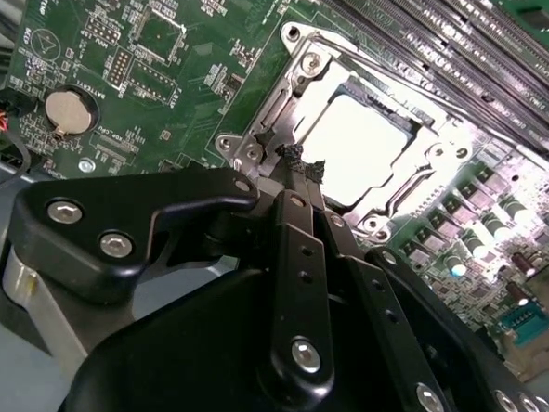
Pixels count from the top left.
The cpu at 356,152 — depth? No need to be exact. Approx. 16 cm
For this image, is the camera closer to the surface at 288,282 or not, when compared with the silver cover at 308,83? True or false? True
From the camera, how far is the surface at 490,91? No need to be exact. Approx. 15 cm
